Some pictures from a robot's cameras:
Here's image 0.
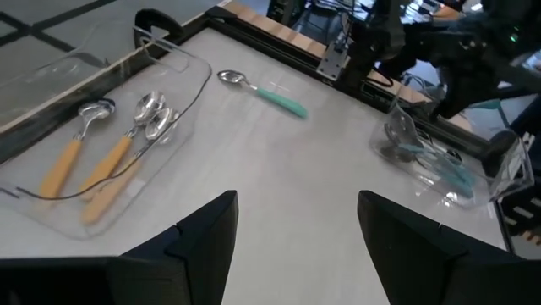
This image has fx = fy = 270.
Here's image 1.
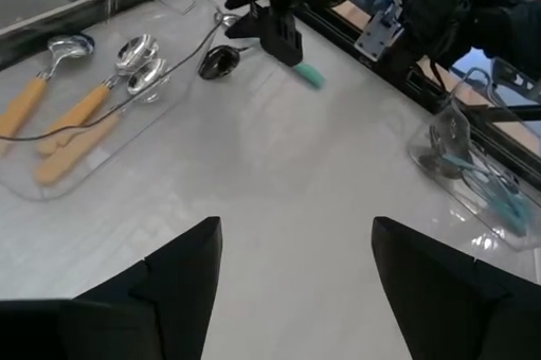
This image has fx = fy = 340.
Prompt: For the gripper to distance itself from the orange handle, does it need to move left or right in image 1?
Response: Right.

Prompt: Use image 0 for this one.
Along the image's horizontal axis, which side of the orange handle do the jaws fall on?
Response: Right.

